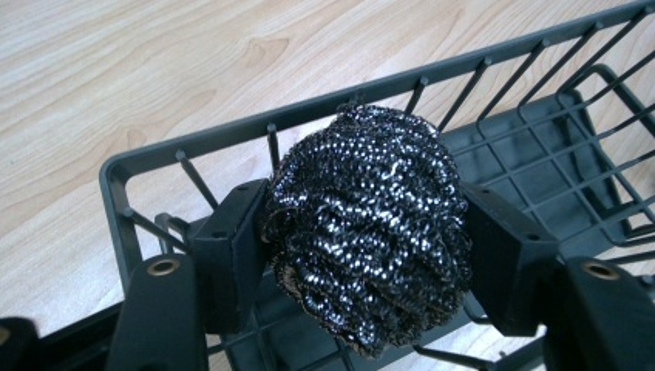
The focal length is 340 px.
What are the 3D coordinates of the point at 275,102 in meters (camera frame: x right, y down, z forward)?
(-0.035, -0.056, 0.224)

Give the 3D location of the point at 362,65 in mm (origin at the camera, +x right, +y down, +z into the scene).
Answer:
(25, -87, 243)

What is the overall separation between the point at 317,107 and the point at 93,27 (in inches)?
9.45

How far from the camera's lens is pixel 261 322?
14.8 cm

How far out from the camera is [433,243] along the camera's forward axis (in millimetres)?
73

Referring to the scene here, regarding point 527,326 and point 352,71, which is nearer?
point 527,326

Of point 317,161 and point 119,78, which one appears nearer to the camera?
point 317,161

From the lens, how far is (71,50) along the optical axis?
22.5 centimetres

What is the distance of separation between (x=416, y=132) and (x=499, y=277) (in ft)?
0.126

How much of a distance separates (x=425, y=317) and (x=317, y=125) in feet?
0.525

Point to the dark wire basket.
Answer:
[124,175]

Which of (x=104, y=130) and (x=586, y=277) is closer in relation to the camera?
(x=586, y=277)

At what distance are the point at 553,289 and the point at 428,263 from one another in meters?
0.025

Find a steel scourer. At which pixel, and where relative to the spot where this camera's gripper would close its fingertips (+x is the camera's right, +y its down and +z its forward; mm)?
(368, 232), offset (-1, 3, -42)

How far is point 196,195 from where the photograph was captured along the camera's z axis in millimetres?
194

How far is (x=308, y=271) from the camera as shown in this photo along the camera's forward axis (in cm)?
7.4

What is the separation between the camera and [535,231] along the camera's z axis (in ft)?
0.238

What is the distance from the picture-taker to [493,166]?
18.0cm

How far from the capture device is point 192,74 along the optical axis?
22.6cm
